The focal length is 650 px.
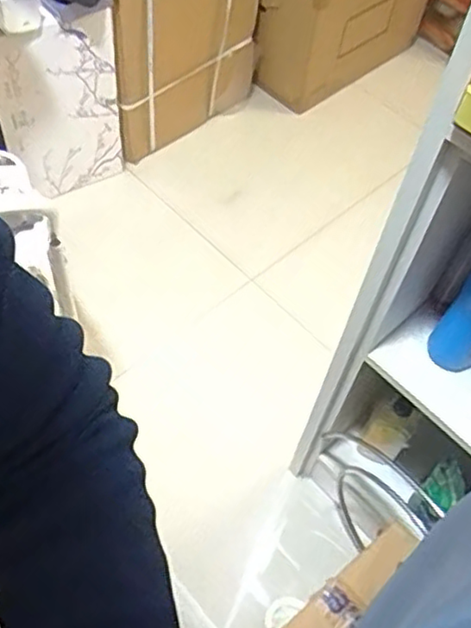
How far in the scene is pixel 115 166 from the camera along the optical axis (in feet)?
5.324

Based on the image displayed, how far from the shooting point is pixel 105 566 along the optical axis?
0.303 m

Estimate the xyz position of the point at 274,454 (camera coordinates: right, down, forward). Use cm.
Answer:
(9.8, 35.3, 166.7)

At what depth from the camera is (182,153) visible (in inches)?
71.92

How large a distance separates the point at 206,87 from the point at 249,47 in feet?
0.501

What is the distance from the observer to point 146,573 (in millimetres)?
313

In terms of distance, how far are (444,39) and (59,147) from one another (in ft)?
3.658

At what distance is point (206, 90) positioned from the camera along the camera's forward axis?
5.601ft

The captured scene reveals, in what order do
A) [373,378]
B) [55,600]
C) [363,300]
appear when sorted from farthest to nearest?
[373,378] → [363,300] → [55,600]

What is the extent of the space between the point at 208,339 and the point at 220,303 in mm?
115

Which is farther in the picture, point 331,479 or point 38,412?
point 331,479

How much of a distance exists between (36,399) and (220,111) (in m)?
1.620

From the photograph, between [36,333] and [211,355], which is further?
[211,355]

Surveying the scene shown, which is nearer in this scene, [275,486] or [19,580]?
[19,580]

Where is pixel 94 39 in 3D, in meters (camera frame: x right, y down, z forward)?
(-0.285, -0.555, 1.263)

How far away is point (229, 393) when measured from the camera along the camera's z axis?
5.593 feet

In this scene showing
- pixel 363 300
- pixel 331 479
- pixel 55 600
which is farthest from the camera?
pixel 331 479

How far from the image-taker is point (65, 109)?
1387 mm

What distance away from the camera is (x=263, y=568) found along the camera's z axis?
6.821ft

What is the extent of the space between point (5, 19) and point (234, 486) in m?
1.235

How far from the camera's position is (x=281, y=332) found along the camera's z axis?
153.8cm

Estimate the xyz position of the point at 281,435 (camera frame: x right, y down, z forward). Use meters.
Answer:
(0.114, 0.301, 1.646)

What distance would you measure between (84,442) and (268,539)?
4.947 feet
